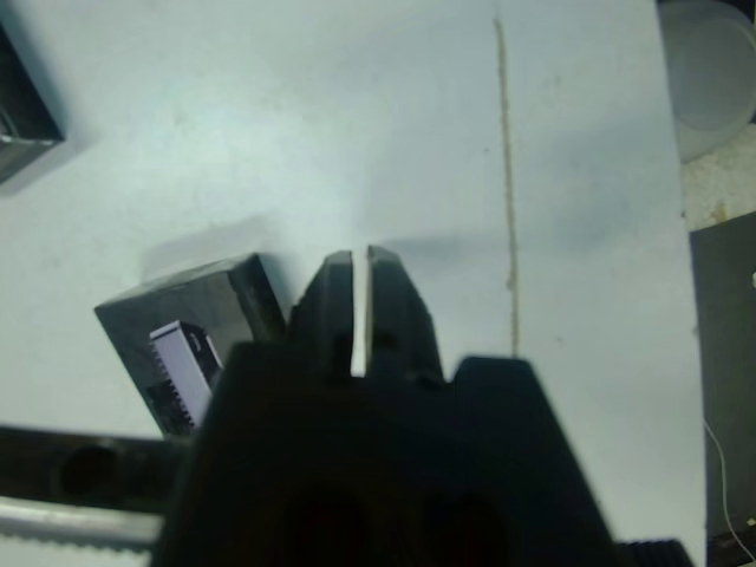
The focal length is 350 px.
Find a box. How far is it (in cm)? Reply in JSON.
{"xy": [174, 327], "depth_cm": 12.1}
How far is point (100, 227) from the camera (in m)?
0.138
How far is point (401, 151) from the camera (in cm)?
12.0
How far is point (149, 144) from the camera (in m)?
0.126
